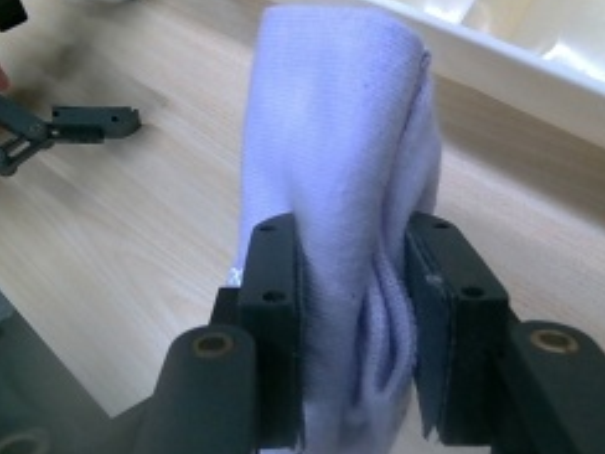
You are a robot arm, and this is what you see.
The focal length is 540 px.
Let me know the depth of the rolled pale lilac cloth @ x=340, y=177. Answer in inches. 3.5 in
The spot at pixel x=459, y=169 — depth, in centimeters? 20.0 cm
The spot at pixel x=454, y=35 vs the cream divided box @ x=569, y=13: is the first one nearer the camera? Yes
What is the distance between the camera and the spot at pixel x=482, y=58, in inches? 5.4 in
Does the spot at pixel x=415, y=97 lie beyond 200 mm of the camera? No
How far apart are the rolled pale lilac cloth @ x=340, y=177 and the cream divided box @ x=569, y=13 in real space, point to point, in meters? 0.145 m
